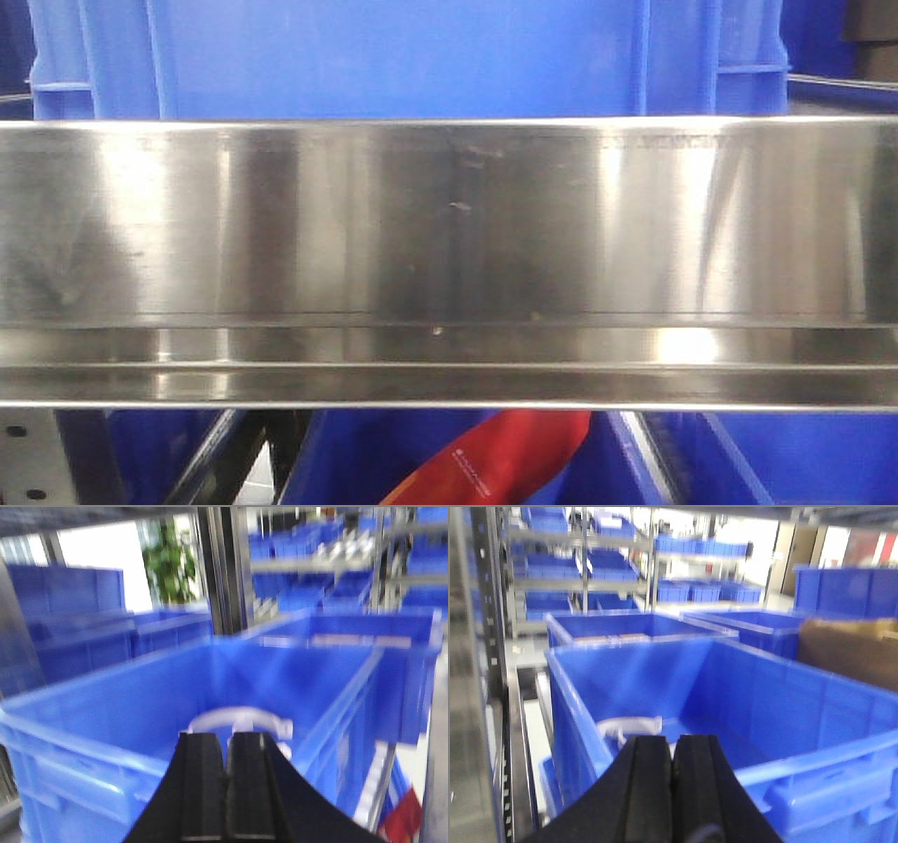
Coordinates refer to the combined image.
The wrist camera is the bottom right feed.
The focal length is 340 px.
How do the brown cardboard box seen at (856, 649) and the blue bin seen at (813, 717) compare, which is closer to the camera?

blue bin

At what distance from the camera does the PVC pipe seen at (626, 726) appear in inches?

23.9

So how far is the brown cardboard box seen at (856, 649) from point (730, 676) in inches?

9.1

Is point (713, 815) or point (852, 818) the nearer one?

point (713, 815)

